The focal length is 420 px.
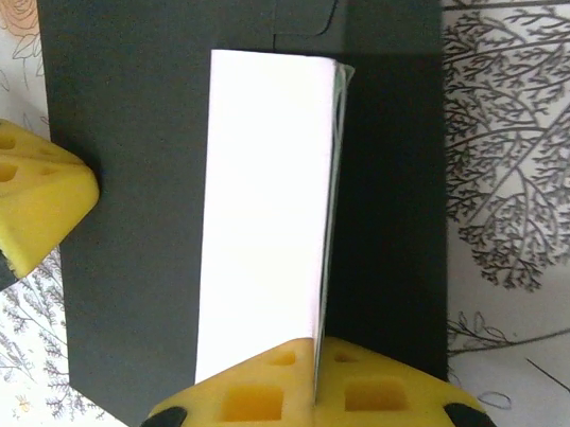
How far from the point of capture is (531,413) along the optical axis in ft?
0.297

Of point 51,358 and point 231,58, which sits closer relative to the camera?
point 231,58

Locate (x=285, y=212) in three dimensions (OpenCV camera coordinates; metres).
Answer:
(0.000, 0.000, 0.104)

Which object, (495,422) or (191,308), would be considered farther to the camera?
(191,308)

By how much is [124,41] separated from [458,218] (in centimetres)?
11.5

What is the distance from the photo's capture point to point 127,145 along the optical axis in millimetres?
143

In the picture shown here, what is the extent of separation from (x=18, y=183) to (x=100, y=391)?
10.6 centimetres

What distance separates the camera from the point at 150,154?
0.138m

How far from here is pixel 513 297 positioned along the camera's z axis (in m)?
0.087

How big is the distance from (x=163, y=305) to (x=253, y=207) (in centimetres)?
6.3

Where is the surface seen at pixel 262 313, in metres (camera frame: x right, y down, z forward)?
(-0.006, 0.027, 0.115)

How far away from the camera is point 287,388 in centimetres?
7.0

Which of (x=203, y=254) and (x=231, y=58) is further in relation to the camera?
(x=203, y=254)

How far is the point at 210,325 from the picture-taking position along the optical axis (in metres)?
0.131

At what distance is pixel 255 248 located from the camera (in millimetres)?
113

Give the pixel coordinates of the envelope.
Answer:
(125, 158)

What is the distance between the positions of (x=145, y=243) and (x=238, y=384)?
8.9 cm

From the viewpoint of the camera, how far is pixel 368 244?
101mm
